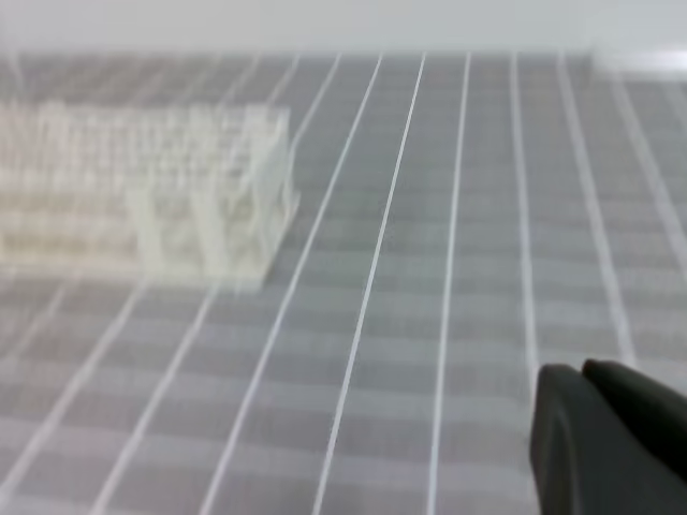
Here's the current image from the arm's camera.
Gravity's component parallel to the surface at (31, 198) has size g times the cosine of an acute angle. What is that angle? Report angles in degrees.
15

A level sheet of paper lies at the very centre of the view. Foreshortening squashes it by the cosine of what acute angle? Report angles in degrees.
55

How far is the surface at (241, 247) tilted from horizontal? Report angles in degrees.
83

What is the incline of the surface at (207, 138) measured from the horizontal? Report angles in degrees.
3

